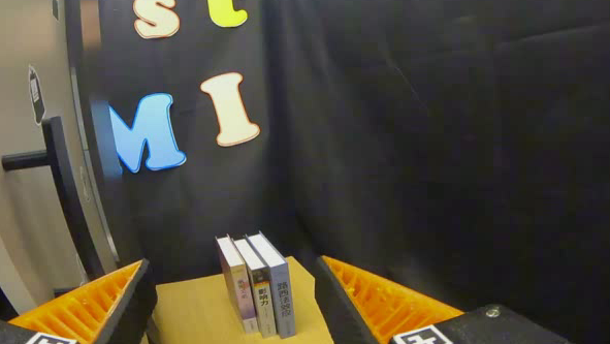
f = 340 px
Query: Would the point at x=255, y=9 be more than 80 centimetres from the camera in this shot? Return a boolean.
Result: true
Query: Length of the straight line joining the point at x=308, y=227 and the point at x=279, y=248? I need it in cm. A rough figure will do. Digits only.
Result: 14
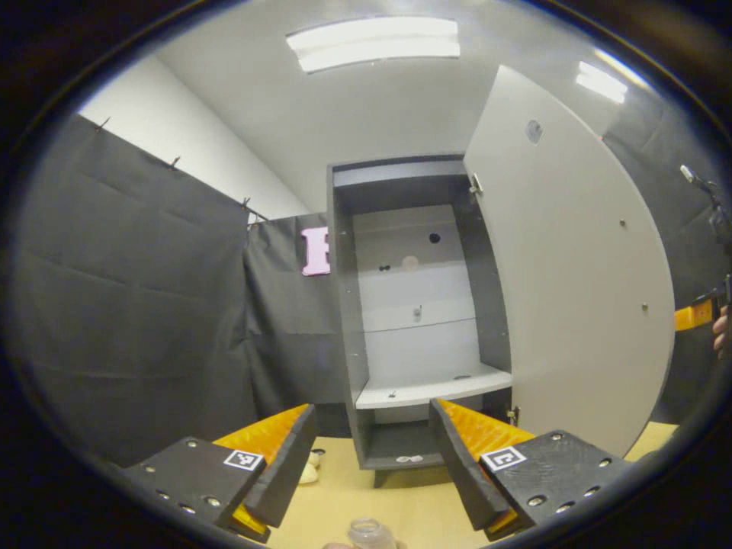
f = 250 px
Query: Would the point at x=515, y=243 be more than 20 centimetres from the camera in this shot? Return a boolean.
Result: true
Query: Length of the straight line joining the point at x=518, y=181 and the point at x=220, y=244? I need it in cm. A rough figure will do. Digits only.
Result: 135
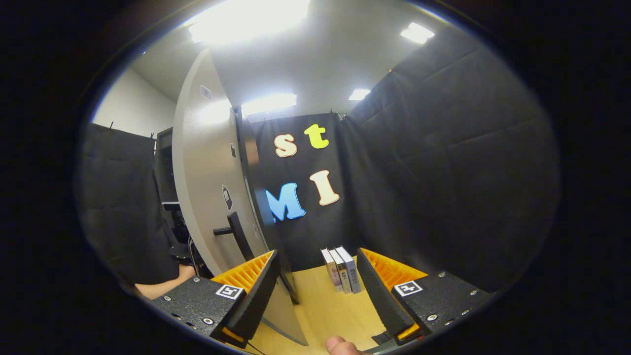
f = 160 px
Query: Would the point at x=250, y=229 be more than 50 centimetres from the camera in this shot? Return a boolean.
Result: false
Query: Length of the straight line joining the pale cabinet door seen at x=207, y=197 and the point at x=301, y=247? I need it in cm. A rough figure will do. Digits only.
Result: 94
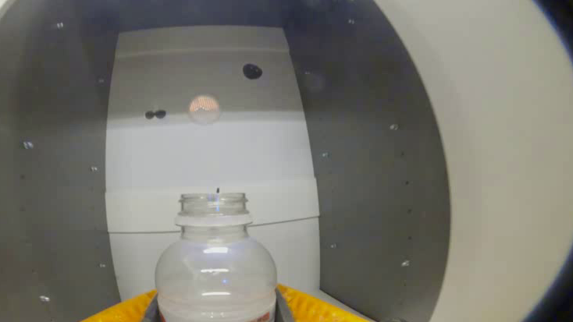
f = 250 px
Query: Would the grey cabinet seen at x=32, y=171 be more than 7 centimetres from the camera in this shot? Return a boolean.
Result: true
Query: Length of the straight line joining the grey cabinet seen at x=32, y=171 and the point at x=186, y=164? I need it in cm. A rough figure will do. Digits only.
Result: 26
